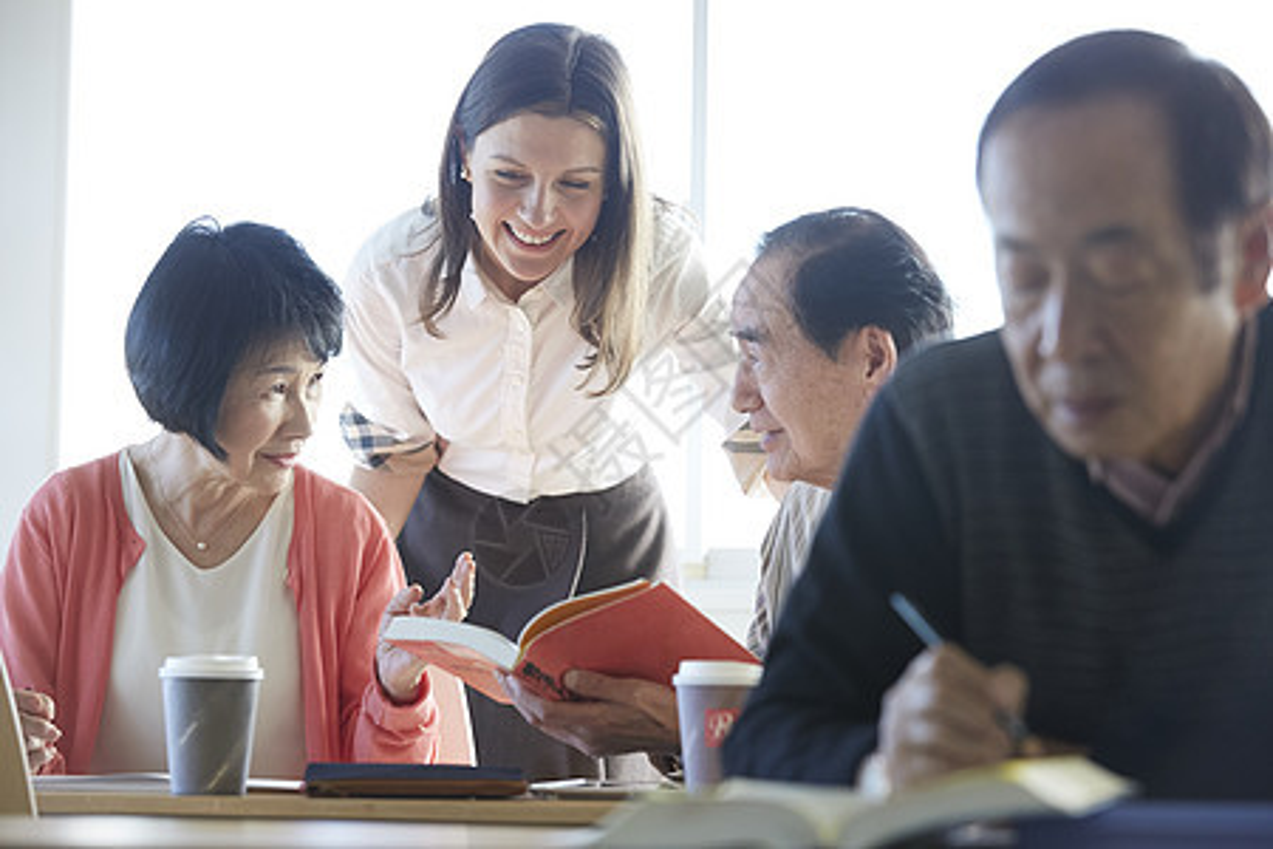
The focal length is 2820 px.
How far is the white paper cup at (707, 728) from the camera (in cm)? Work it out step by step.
Edge pixels: (739, 662), (688, 790)
Physical size ≈ 11.6 cm
Size in the image = √((739 − 688)² + (790 − 662)²) = 138 px
Distance = focal length × physical size ÷ size in the image = 2820 × 11.6 ÷ 138 = 237.0 cm
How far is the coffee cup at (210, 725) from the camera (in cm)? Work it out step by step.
Edge pixels: (210, 655), (210, 795)
Physical size ≈ 12.1 cm
Size in the image = 795 − 655 = 140 px
Distance = focal length × physical size ÷ size in the image = 2820 × 12.1 ÷ 140 = 243.7 cm
